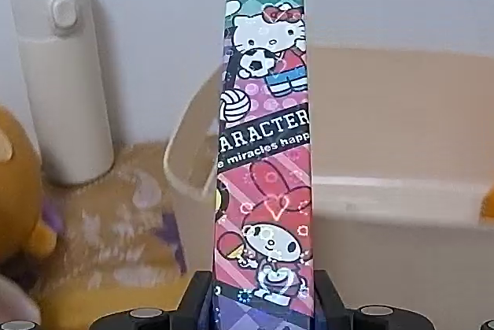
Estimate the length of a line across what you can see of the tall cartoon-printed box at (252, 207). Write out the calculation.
True size ≈ 2.1 cm
Edge pixels: (215, 207), (311, 207)
Size in the image = 311 - 215 = 96 px
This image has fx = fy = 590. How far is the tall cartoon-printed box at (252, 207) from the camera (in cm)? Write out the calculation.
Depth = focal length * true size / size in the image = 590 * 2.1 / 96 = 12.9 cm
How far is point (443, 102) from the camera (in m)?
0.441
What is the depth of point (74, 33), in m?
0.432
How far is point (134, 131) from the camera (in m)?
0.559
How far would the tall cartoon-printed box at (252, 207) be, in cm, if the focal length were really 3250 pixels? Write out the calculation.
Depth = focal length * true size / size in the image = 3250 * 2.1 / 96 = 71.1 cm
